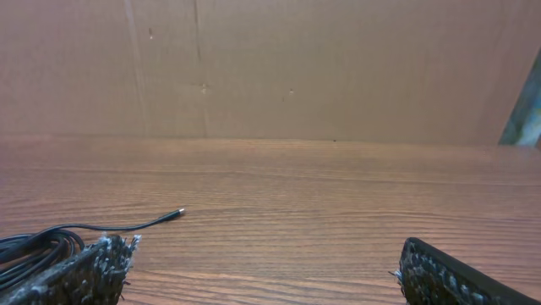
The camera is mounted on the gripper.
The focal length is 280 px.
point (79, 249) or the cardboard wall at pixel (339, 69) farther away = The cardboard wall at pixel (339, 69)
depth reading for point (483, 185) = 45.4 cm
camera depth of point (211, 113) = 61.6 cm
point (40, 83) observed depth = 60.8 cm
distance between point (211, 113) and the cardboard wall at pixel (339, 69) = 29.0 cm
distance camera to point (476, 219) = 37.8 cm
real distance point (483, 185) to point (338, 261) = 31.7 cm
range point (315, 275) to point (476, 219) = 25.4 cm
